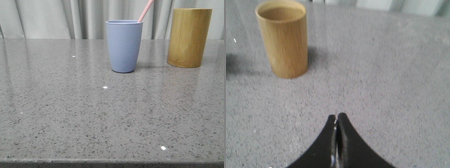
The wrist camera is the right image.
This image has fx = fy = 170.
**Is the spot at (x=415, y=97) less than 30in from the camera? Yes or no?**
yes

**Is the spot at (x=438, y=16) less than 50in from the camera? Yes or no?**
yes

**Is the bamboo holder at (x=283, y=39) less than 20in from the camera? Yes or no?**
yes

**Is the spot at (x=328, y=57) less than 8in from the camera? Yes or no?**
no

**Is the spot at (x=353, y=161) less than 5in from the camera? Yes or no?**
yes

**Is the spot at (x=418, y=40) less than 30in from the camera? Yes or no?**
yes

